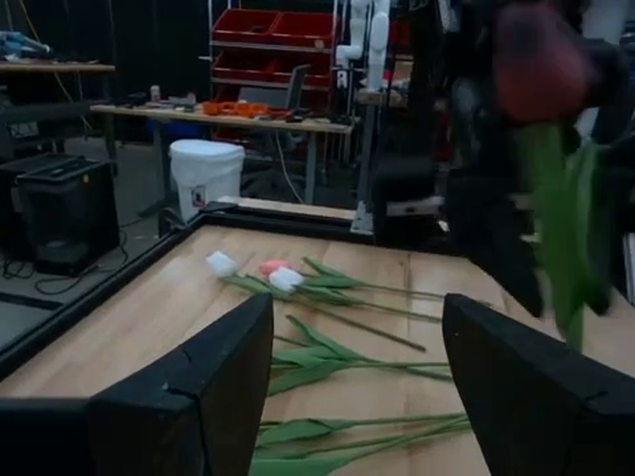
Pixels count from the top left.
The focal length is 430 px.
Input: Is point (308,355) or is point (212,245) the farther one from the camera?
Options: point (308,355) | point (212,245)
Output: point (212,245)
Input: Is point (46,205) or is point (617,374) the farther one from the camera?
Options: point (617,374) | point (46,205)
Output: point (46,205)
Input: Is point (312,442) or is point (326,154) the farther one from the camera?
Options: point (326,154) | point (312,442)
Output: point (326,154)
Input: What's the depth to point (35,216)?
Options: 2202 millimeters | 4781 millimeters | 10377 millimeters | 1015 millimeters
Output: 2202 millimeters
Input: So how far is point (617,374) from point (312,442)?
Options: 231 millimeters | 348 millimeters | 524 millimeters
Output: 348 millimeters
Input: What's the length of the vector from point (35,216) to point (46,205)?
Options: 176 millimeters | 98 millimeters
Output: 98 millimeters
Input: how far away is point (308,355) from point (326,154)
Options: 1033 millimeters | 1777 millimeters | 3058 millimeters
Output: 3058 millimeters
